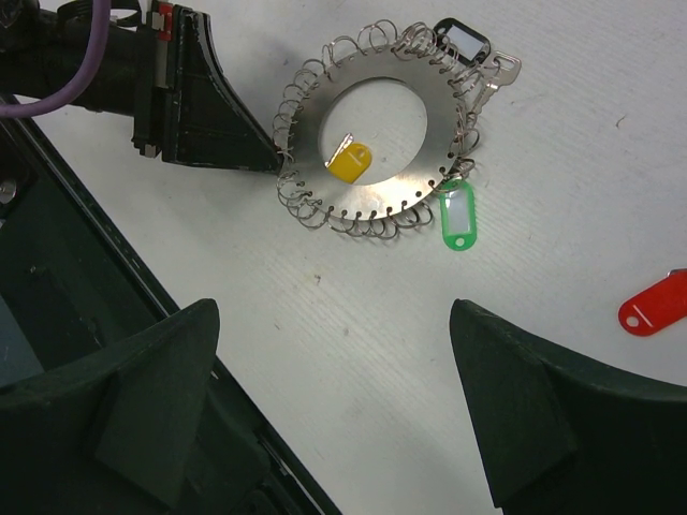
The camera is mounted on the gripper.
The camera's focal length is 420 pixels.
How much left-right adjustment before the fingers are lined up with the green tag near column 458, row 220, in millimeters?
Best guess: 82 millimeters to the right.

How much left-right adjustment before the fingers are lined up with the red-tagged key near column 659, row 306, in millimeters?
Best guess: 182 millimeters to the right.

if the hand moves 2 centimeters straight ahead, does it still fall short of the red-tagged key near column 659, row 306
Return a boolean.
true

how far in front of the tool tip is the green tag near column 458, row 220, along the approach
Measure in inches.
4.7 inches ahead.

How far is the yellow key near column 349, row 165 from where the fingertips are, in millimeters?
Distance is 191 millimeters.

